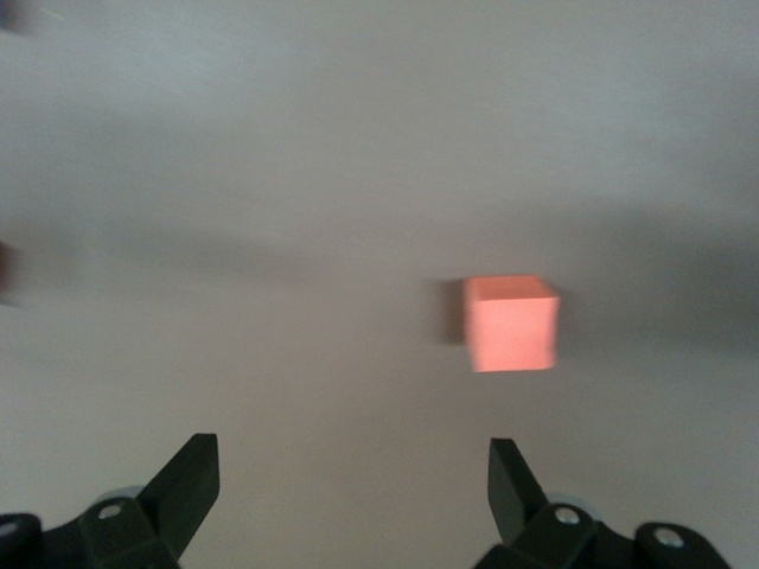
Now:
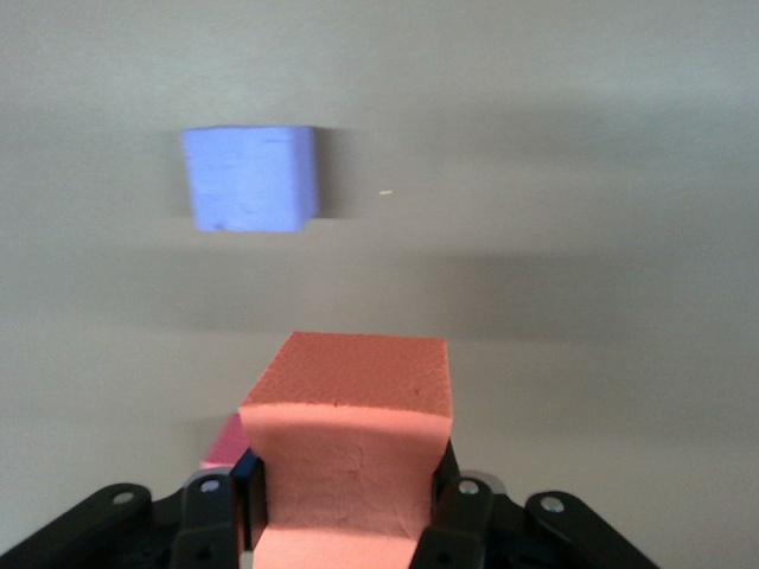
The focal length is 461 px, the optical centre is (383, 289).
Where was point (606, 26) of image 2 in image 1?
out of view
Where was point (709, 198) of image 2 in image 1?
[324, 66]
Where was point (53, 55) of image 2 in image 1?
out of view
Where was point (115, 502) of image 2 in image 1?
on the gripper
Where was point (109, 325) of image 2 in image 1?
out of view
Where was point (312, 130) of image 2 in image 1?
out of view
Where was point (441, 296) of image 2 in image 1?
[109, 125]
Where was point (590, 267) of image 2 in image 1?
[231, 116]
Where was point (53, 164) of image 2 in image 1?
out of view
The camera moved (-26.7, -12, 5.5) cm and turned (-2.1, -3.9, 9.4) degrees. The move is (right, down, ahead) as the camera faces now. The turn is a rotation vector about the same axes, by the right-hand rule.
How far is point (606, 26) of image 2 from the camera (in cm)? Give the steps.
In image 1: out of view, so can't triangulate
Depth by eye ≈ 26.9 cm
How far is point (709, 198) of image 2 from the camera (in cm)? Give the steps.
In image 1: (324, 66)
Lens distortion: small
Without the rotation = (324, 66) rotated by (2.1, 3.9, -9.4) degrees = (318, 57)
Parallax in x = 318 - 709 = -391 px
Pixels from centre = 318 - 383 = -65 px
Depth = (focal length × move right - pixels from centre × move ahead) / parallax = (461 × (-26.7) - (-65) × 5.5) / (-391) = (-12308.7 - (-357.5)) / (-391) = -11951.2 / (-391) = 30.6 cm
